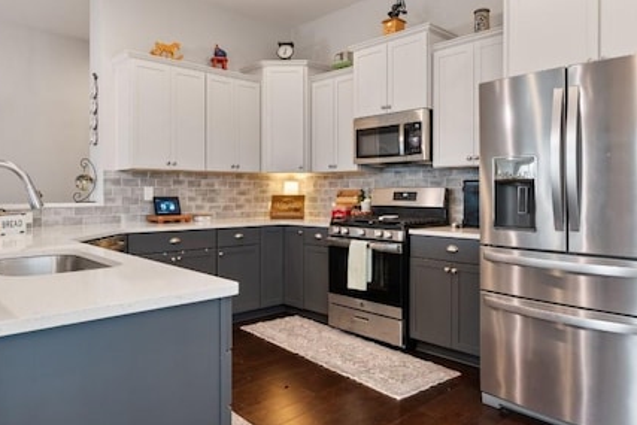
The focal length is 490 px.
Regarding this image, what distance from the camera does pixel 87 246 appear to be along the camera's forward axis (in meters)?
2.31

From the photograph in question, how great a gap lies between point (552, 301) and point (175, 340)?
6.20ft

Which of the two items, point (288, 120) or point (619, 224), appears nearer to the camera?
point (619, 224)

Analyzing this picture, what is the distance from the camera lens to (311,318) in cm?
440

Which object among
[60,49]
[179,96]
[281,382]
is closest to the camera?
[281,382]

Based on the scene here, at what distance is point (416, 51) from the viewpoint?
3.82 metres

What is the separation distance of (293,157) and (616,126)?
3.07 metres

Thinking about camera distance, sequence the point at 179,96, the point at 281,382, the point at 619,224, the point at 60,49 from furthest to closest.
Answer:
the point at 60,49
the point at 179,96
the point at 281,382
the point at 619,224

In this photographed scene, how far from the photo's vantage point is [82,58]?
607 cm

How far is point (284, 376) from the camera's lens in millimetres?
3092

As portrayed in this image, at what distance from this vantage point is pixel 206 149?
176 inches

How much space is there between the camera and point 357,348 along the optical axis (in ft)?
11.9

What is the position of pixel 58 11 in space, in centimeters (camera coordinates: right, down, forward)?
(-277, -215, 505)

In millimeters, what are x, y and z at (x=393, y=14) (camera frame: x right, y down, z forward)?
(626, -1676, 4089)

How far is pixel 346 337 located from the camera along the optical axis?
385 centimetres

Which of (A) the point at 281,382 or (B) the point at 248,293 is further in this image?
(B) the point at 248,293

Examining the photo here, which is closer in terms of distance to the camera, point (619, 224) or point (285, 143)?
point (619, 224)

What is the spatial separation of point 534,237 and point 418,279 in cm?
118

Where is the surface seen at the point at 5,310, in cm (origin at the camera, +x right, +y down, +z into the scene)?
(-70, 22, 107)

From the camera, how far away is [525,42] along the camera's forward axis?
2.80 meters

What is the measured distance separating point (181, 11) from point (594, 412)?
443cm

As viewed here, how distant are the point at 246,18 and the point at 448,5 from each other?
7.03 ft

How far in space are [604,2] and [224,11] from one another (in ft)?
11.6
